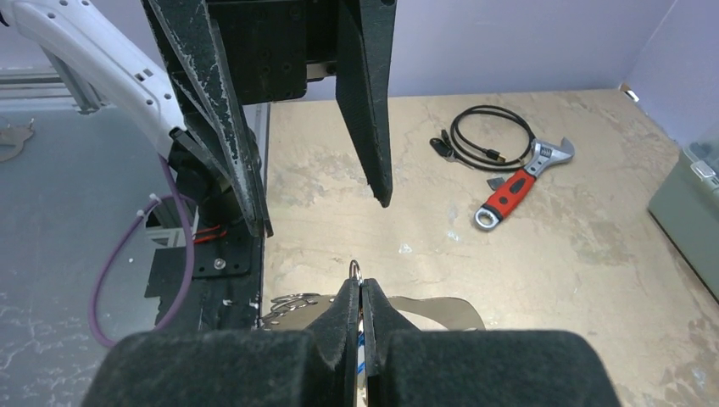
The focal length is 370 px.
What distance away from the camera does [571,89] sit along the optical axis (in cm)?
77.5

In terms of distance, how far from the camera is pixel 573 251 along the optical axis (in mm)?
488

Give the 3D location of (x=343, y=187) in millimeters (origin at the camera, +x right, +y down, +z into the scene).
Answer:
(-33, -31, 544)

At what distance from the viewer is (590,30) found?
686 mm

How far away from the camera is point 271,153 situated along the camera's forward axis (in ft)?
1.923

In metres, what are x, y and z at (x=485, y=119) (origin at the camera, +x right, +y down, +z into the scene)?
(0.215, -0.160, 0.664)

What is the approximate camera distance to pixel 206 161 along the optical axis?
14.97 inches

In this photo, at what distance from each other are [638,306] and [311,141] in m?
0.507

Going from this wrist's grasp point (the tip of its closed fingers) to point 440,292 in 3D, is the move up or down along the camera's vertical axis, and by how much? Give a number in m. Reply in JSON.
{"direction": "down", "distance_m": 0.075}

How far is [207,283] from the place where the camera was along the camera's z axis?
431 millimetres

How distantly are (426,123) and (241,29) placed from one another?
1.727 ft

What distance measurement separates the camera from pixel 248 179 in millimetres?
129

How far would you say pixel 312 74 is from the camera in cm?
18.5

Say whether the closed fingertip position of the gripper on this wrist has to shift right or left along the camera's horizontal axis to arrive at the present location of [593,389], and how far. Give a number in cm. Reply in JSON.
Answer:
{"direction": "right", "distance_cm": 2.1}

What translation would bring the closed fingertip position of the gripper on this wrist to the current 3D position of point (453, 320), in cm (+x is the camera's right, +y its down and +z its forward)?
(10.1, 10.1, 27.0)

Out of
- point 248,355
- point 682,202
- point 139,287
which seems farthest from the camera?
point 682,202

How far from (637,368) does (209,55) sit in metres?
0.493

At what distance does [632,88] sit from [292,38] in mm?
859

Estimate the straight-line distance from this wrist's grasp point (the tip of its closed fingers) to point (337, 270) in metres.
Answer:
0.313

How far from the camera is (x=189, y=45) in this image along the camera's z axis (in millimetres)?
120

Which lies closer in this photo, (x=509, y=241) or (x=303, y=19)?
(x=303, y=19)

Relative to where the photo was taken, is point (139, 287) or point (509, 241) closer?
point (139, 287)

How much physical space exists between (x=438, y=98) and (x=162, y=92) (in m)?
0.488

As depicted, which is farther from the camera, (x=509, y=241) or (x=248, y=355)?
(x=509, y=241)

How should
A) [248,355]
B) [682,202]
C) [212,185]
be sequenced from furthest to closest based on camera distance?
[682,202] → [212,185] → [248,355]

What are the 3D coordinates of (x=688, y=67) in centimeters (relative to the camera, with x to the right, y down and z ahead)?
(57.2, -25.0, 64.5)

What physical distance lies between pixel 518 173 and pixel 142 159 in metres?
0.569
